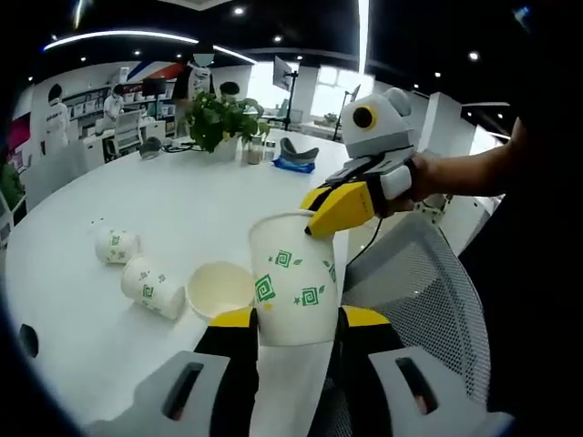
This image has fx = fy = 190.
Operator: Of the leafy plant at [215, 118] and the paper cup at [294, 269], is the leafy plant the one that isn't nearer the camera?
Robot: yes
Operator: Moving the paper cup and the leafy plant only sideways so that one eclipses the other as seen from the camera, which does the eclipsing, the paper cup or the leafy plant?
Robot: the paper cup
